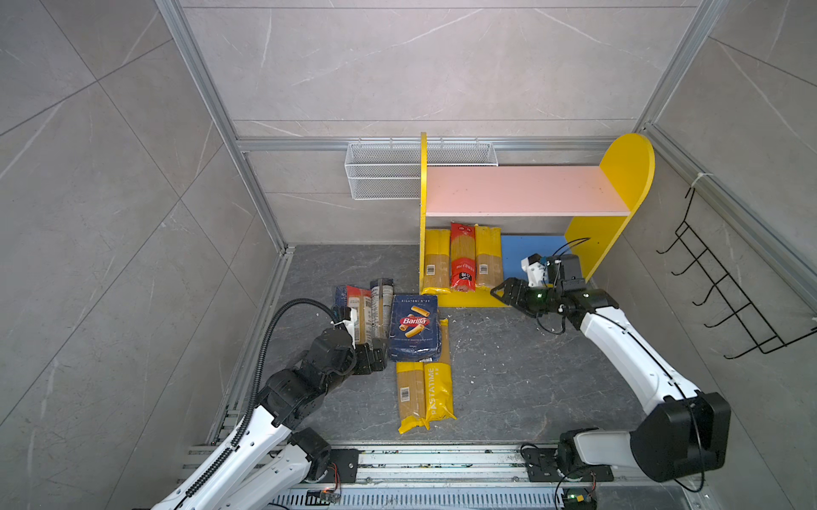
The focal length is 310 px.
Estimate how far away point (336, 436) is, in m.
0.797
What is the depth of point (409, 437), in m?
0.795
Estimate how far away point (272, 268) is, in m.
1.224
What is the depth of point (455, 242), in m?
1.000
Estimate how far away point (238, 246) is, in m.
0.988
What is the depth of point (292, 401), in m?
0.481
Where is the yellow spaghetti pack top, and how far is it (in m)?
(437, 243), 1.000 m
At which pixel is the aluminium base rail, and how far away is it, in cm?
(341, 476), 73.3 cm
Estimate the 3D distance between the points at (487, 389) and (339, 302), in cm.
52.5
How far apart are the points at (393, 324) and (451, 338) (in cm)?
19.3
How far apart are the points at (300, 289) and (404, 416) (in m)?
0.571
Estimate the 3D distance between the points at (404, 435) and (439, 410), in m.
0.111
